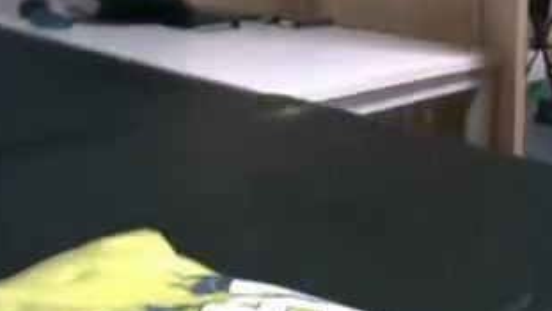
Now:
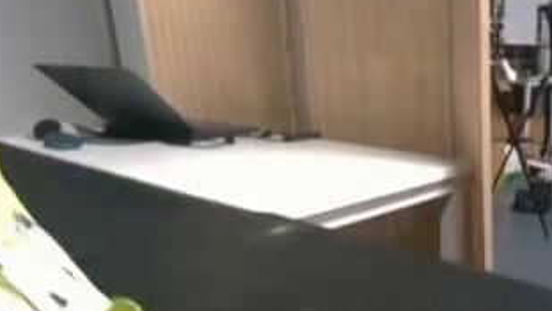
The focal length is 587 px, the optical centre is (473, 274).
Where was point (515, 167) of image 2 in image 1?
[539, 75]
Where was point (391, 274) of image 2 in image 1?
[419, 159]
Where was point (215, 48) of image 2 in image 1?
out of view
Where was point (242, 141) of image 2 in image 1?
[248, 26]
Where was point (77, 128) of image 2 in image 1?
[68, 9]
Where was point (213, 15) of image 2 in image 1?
out of view
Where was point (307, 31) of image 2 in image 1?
out of view
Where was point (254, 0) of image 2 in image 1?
out of view
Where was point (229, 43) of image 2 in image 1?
out of view
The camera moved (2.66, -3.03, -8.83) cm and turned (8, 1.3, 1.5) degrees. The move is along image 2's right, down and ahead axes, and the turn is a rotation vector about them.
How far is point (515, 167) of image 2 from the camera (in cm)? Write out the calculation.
Same point in image 1: (539, 75)
Lens distortion: small
Corrected for the turn = (539, 75) rotated by (-8, -1.3, -1.5) degrees = (519, 162)
Disparity in y = 162 - 167 = -5 px, too small to triangulate
Estimated depth ≈ 458.3 cm
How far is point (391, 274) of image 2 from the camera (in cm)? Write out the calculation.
Same point in image 1: (419, 159)
Lens distortion: small
Corrected for the turn = (419, 159) rotated by (-8, -1.3, -1.5) degrees = (405, 244)
Disparity in y = 244 - 274 = -30 px
Pixels from centre = 244 - 274 = -30 px
Depth = (focal length * move down - pixels from centre * move ahead) / disparity = (587 * (-3.03) - (-30) * (-8.83)) / (-30) = (-1778.61 - 264.9) / (-30) = -2043.51 / (-30) = 68.1 cm
